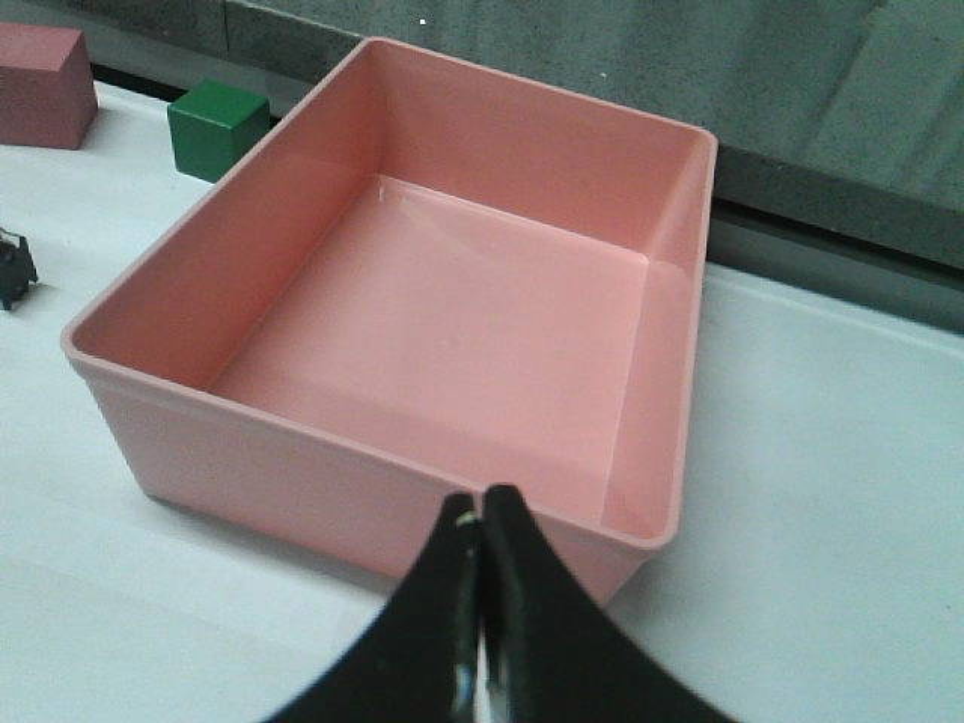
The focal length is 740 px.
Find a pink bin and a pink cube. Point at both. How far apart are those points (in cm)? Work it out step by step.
Pink bin: pixel (433, 294), depth ≈ 47.4 cm
Pink cube: pixel (48, 101), depth ≈ 49.6 cm
Difference in the image plane ≈ 28.6 cm
Depth difference = 49.6 - 47.4 = 2.2 cm
Straight-line distance = √(difference in the image plane² + depth difference²) = √(28.6² + 2.2²) = 28.7 cm
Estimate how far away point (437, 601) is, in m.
0.081
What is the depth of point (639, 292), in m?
0.511
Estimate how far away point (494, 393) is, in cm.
42.5
